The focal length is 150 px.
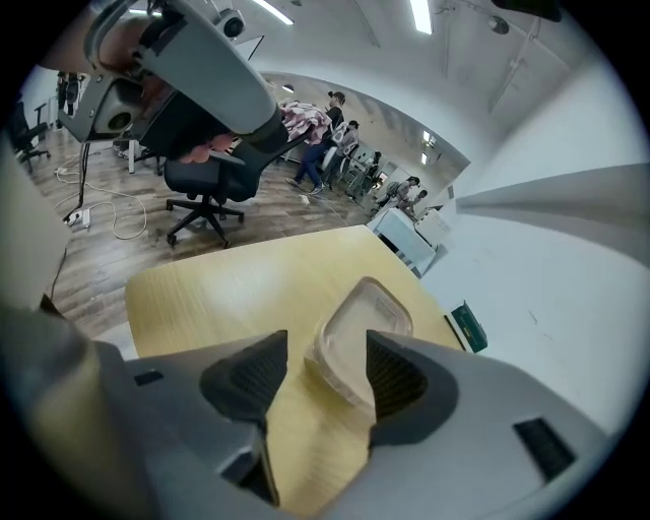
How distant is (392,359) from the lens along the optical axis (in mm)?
64

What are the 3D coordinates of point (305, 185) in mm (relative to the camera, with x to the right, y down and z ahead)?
(-364, -1410, 2830)

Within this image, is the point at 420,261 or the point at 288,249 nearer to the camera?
the point at 288,249

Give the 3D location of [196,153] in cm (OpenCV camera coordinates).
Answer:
(-9.2, -7.5, 7.9)

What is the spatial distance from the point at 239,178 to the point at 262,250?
92.2cm

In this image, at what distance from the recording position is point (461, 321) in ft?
1.138

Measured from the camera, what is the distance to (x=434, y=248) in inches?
48.80

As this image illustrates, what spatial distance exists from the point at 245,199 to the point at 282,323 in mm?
1038

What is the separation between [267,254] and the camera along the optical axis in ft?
0.711

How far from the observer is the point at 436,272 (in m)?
1.123

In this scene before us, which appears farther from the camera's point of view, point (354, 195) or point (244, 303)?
point (354, 195)

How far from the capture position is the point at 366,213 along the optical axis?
3.989 metres

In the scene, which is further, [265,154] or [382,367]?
[265,154]

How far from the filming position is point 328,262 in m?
0.278

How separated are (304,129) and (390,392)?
1.128 metres

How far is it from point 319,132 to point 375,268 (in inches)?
41.14

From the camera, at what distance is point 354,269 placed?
1.009 ft

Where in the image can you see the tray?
(359,341)
